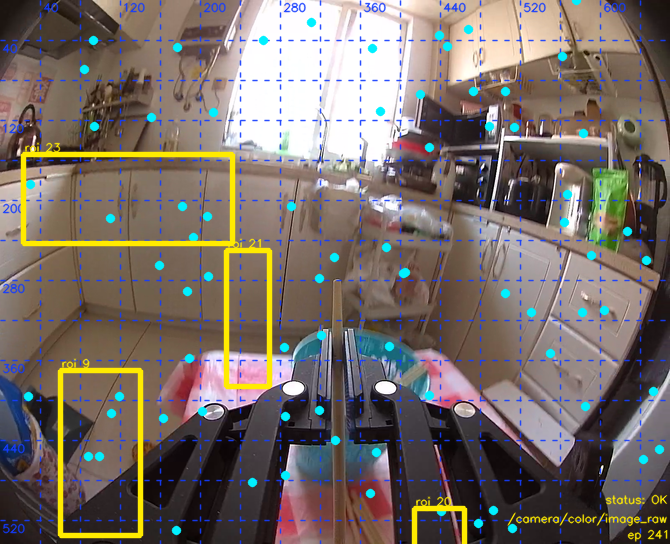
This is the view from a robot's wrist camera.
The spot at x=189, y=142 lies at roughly 120.8 centimeters from the camera.
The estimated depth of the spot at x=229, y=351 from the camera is 102.7 centimeters.
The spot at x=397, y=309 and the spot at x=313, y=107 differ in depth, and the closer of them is the spot at x=397, y=309.
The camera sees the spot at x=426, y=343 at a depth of 109.1 centimeters.
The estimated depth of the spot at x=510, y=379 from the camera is 73.0 centimeters.
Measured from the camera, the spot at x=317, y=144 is 148.3 centimeters away.
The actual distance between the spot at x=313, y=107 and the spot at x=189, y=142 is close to 76.1 centimeters.
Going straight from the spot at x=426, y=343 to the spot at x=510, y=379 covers 43.4 centimeters.
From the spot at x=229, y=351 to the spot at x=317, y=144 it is 128.3 centimeters.
